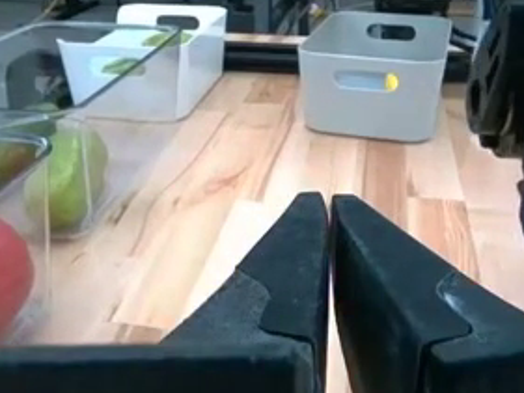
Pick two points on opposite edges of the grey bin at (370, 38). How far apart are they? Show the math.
Physical size ≈ 12.5 cm
Edges: (301, 70), (441, 80)
Apparent size = √((441 - 301)² + (80 - 70)²) = 140 px
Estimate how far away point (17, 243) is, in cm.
31.0
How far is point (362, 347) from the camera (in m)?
0.081
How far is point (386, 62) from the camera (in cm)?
52.4
